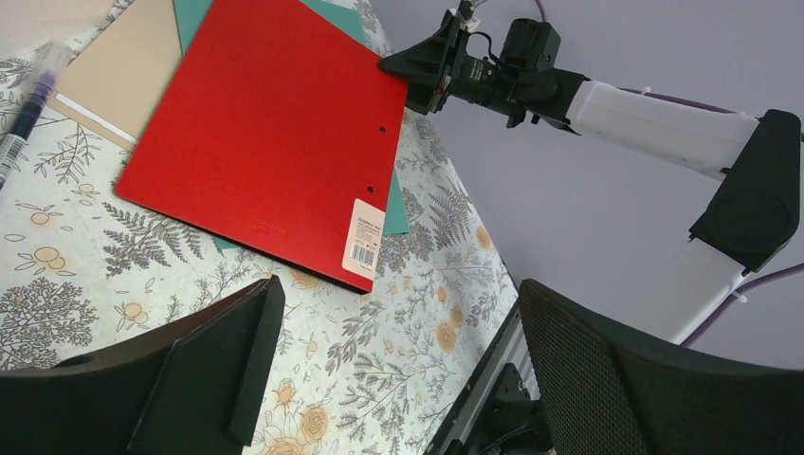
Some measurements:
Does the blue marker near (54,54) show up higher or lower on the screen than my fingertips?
In the photo, the blue marker near (54,54) appears higher than the fingertips.
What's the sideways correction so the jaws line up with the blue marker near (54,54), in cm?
I need to move sideways to line up with the blue marker near (54,54), and the move is 25 centimeters to the left.
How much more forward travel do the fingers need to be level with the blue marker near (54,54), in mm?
The blue marker near (54,54) lies ahead of the gripper tips, along the gripper axis, by 201 millimeters.
